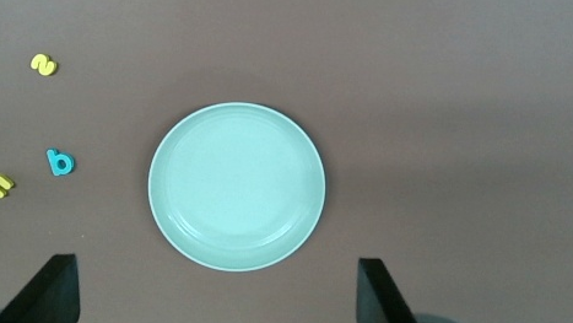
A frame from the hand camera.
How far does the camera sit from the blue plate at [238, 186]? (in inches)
21.8
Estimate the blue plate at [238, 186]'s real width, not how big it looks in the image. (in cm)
19.8
